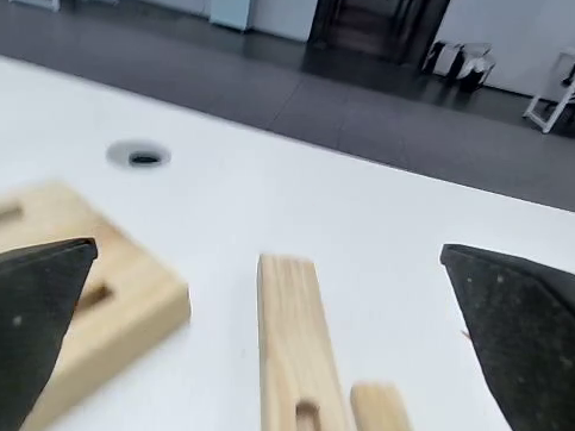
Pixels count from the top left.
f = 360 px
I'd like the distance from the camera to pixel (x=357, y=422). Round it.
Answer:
17 cm.
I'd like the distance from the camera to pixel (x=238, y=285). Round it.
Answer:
23 cm.
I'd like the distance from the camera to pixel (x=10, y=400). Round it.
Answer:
6 cm.
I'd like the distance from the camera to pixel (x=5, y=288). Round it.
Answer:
6 cm.
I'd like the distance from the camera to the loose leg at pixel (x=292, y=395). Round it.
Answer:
16 cm.
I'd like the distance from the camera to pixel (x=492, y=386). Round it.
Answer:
8 cm.
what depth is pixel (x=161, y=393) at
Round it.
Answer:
17 cm.
